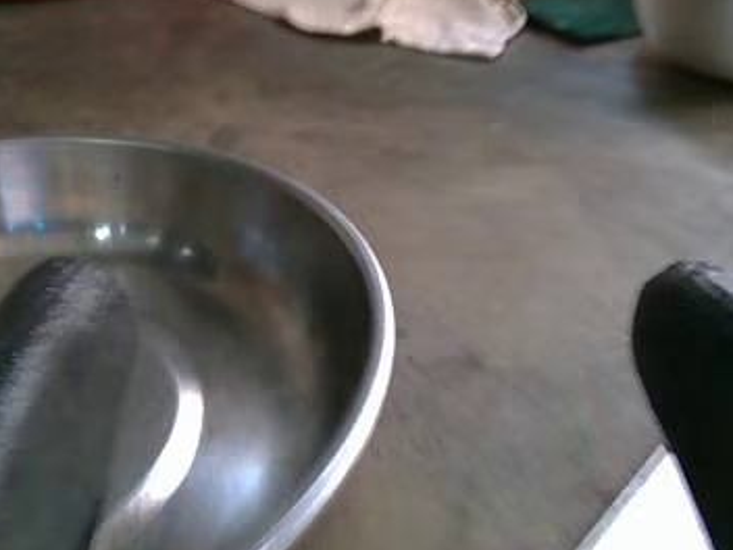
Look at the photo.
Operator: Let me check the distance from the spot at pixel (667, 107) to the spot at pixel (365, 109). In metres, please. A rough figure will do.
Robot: 0.13m
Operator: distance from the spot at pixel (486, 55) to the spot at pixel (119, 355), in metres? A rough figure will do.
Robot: 0.36m
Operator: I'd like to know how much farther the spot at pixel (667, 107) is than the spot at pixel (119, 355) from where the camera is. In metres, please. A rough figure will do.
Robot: 0.28m
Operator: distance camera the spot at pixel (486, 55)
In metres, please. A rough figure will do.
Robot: 0.42m
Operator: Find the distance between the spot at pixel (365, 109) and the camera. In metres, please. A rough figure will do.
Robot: 0.37m
